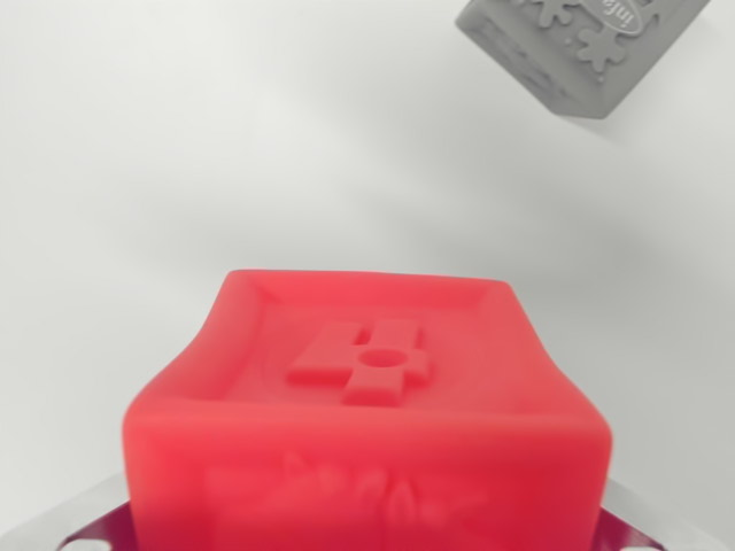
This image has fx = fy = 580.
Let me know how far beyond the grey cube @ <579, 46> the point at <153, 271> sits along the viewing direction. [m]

0.073 metres.

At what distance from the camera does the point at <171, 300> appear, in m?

0.258 metres.

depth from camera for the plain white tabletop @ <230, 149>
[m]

0.239 metres.

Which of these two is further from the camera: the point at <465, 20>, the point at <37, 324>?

The point at <37, 324>.

